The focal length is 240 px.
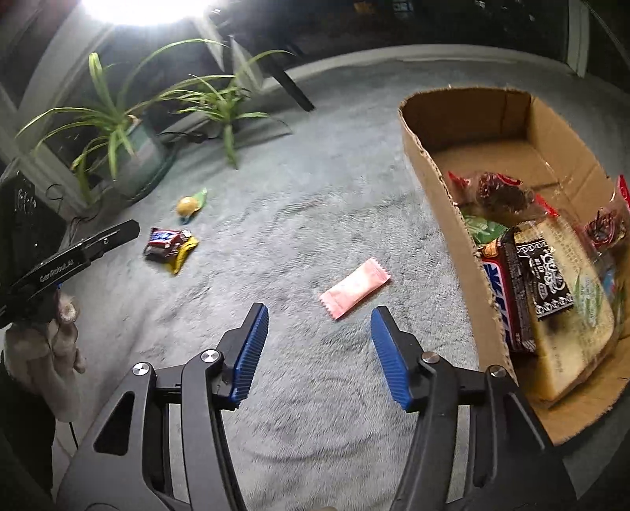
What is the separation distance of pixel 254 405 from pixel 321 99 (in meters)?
0.39

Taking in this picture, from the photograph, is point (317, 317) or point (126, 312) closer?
point (317, 317)

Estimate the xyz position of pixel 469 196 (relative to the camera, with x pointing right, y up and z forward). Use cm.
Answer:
(11.1, 3.8, 14.8)

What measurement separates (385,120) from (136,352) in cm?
40.1

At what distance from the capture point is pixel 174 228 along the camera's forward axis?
0.27m

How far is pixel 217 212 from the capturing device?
0.26 metres

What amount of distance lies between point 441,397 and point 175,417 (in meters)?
0.23

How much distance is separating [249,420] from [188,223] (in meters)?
0.23

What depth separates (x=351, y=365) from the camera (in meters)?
0.15

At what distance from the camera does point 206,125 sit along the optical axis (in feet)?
1.33

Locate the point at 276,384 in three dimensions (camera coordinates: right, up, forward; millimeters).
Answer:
(-29, -98, 153)

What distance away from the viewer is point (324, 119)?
28.7cm

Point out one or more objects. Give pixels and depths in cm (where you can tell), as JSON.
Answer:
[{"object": "bar", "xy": [165, 242], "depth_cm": 23.6}, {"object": "cardboard box", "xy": [445, 204]}, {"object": "pink packet", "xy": [354, 289], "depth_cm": 17.0}]

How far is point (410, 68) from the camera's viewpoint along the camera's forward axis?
31.1 cm

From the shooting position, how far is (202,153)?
34.9 cm

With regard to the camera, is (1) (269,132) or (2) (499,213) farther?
(1) (269,132)

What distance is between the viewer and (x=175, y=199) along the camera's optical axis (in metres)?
0.31

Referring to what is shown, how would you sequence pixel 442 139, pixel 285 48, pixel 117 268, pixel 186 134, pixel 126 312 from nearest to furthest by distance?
1. pixel 442 139
2. pixel 126 312
3. pixel 117 268
4. pixel 285 48
5. pixel 186 134
